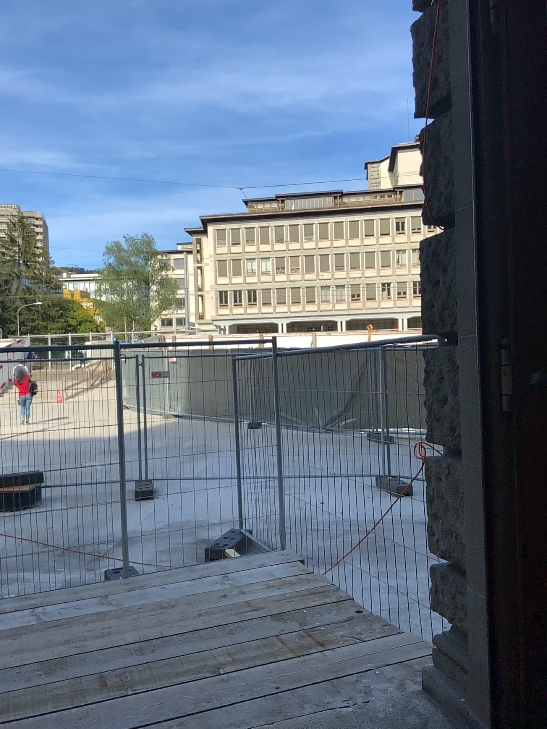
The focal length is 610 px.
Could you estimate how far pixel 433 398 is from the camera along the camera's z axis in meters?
2.82

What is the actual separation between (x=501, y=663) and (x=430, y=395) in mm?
1198

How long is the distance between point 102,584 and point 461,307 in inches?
133

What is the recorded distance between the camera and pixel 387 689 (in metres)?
2.85

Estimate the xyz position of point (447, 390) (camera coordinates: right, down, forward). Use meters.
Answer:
(0.77, 0.15, 2.69)

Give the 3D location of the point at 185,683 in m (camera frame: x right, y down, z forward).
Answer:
(-0.42, 1.59, 2.96)

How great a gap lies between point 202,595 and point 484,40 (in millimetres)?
3561

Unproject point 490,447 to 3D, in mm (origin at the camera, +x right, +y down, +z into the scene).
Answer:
(715, 298, 1999)

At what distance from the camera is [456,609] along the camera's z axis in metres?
2.60

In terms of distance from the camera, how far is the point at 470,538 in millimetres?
2463

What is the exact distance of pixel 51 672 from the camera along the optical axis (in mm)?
3123

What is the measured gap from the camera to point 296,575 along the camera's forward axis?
4.40 metres

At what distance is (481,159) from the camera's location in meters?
1.99

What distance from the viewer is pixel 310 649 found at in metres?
3.26

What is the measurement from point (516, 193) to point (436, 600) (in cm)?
192

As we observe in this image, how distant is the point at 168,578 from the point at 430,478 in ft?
8.24

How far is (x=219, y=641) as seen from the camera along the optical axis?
3.39 metres
